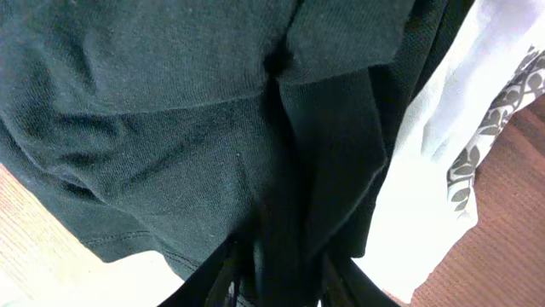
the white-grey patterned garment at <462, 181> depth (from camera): 13cm
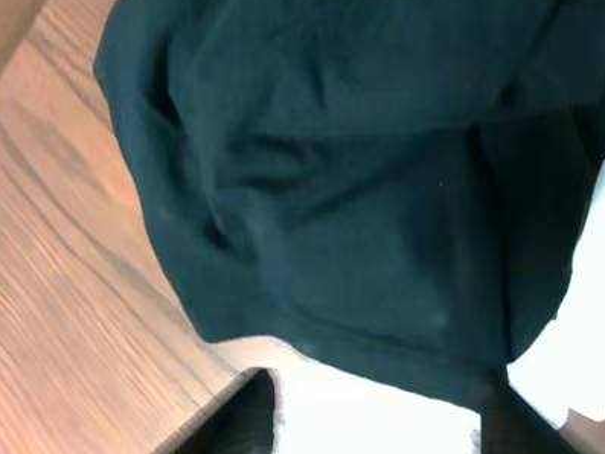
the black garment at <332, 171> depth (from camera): 14cm
